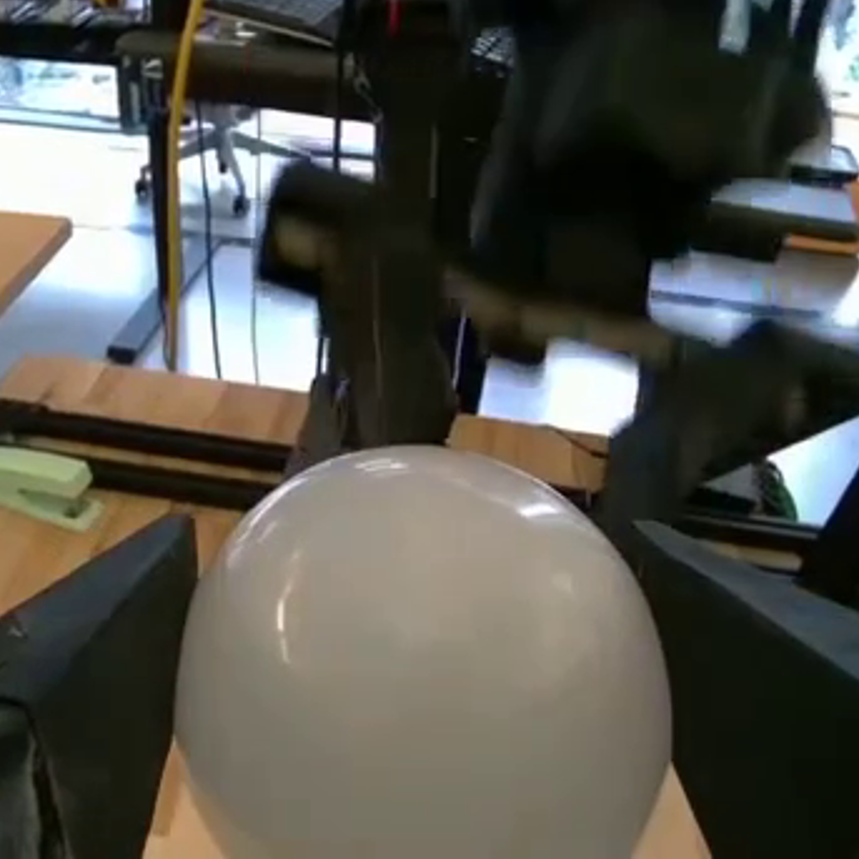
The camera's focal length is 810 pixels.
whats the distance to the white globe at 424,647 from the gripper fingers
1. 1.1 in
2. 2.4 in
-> 1
